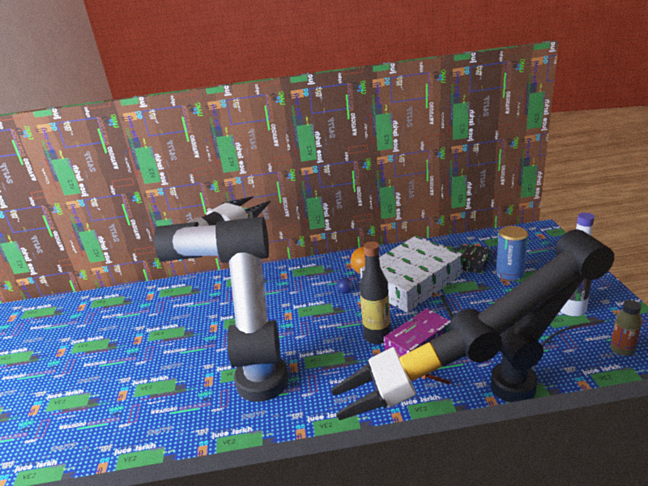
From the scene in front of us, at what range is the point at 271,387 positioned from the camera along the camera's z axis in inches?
40.76

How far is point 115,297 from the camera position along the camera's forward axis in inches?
56.14

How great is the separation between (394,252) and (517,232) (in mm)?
300

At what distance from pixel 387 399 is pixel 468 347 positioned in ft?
0.504

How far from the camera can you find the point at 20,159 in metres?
1.370

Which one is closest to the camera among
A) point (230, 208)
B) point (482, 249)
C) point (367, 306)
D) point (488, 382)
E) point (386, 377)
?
point (386, 377)

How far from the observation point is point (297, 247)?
1595 mm

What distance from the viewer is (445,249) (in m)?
1.351

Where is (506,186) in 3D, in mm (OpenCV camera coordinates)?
(539, -166, 1582)

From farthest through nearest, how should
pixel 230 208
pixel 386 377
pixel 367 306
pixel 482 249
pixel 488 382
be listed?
pixel 482 249 → pixel 230 208 → pixel 367 306 → pixel 488 382 → pixel 386 377

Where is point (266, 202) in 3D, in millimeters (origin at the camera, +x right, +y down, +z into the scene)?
(-146, -102, 1369)

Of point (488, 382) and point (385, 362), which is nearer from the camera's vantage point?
point (385, 362)

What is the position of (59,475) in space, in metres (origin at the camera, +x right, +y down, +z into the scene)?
(-0.468, 0.410, 0.948)

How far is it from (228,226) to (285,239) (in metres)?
0.568

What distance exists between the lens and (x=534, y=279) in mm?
883

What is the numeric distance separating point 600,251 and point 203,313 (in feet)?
2.917

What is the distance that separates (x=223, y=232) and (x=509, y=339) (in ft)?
1.808

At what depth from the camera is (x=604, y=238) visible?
2646mm

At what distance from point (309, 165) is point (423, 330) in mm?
604

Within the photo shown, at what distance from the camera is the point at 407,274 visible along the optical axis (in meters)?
1.272

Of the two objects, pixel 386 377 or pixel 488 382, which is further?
pixel 488 382

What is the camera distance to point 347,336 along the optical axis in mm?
1191
